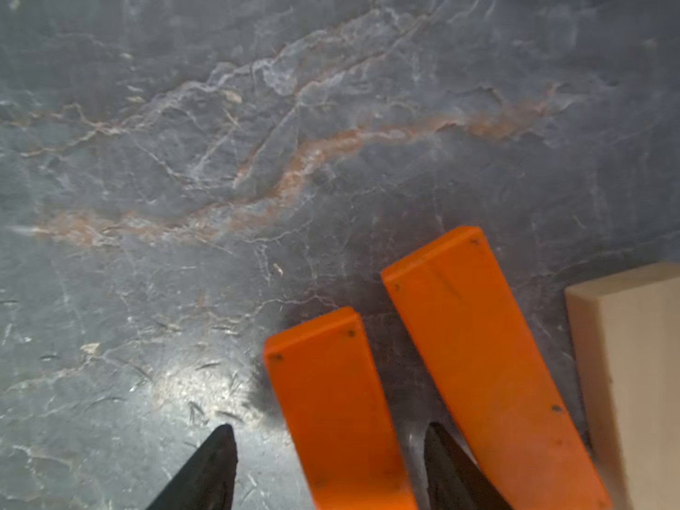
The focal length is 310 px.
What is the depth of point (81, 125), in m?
0.101
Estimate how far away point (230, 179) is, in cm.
10.0
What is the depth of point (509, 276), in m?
0.098
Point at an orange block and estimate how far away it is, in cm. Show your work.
Position in the image: (448, 290)
Endpoints: (449, 409), (544, 363)
Size in the image = √((544 − 449)² + (409 − 363)²) = 106 px
Actual size ≈ 2.8 cm
Depth = focal length × actual size ÷ size in the image = 310 × 2.8 ÷ 106 = 8.2 cm
